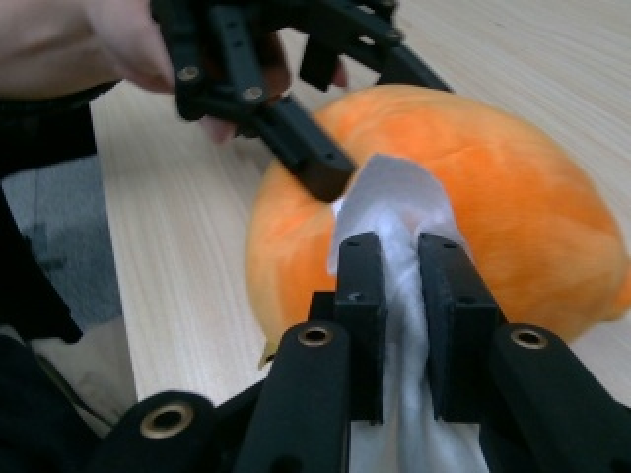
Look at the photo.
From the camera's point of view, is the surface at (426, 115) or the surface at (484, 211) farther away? the surface at (426, 115)
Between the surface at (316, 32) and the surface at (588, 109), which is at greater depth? the surface at (588, 109)
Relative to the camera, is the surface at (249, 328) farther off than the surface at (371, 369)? yep
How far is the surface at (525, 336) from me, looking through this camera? about 6.6cm
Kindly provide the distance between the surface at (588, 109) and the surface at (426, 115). about 19.1cm
